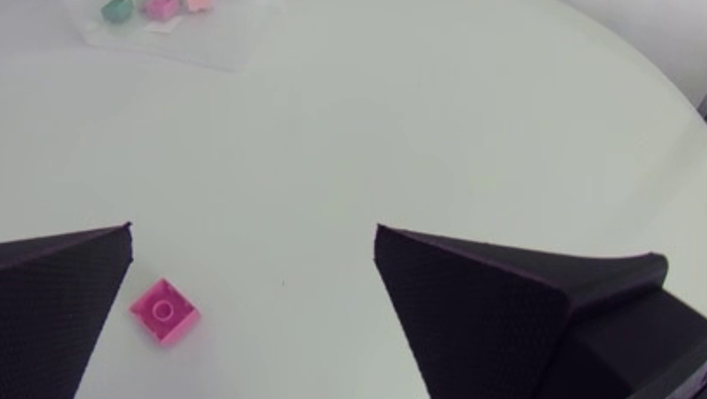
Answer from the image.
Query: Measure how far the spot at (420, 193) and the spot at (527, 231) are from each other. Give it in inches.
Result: My estimate is 3.9 inches.
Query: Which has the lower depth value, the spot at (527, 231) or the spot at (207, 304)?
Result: The spot at (207, 304) is closest.
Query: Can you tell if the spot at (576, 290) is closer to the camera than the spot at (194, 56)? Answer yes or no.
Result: yes
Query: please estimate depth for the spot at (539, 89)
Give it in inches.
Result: The camera is 16.4 inches from the spot at (539, 89).
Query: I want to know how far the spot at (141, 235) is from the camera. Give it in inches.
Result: 10.3 inches from the camera.
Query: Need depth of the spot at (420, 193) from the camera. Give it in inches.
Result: That's 12.5 inches.
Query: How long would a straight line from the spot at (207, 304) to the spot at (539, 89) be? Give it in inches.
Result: Roughly 16.1 inches in a straight line.
